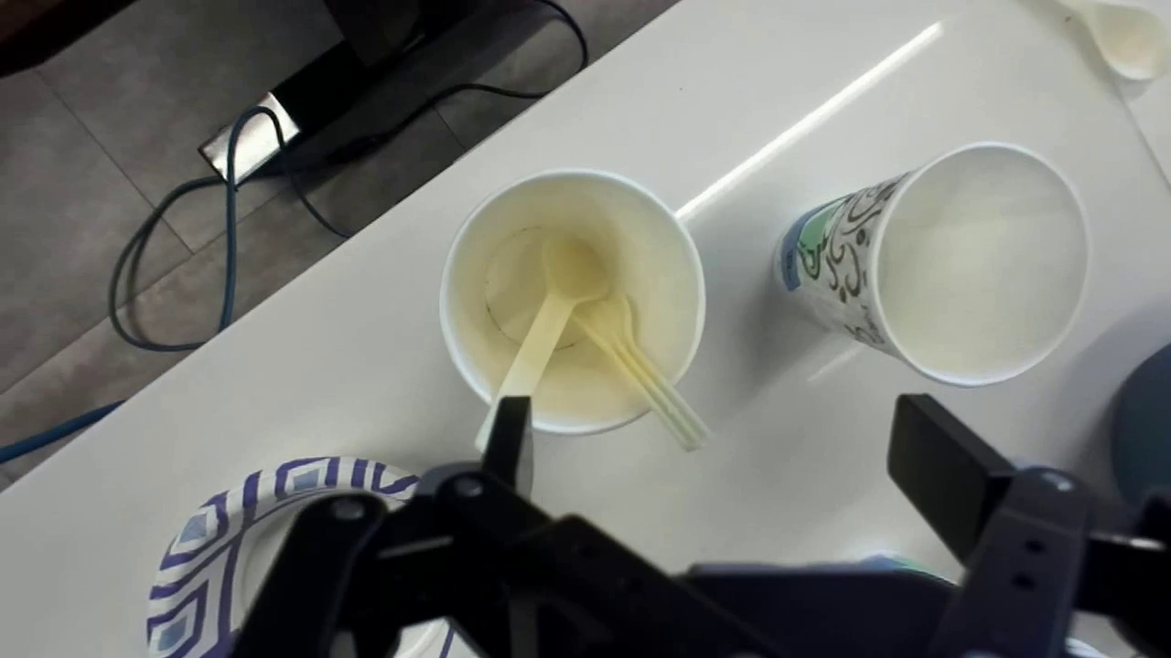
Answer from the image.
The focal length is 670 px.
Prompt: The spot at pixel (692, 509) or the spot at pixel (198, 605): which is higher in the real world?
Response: The spot at pixel (198, 605)

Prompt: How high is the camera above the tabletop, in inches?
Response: 13.0 in

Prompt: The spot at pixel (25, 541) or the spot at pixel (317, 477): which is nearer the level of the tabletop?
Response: The spot at pixel (25, 541)

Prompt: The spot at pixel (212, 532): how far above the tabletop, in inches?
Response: 1.4 in

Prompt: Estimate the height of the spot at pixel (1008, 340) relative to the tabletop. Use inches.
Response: 4.0 in

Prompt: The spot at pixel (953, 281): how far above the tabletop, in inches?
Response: 2.2 in

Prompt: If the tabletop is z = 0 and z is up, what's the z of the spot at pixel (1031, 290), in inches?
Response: 3.7 in

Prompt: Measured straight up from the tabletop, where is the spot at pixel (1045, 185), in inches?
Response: 4.3 in

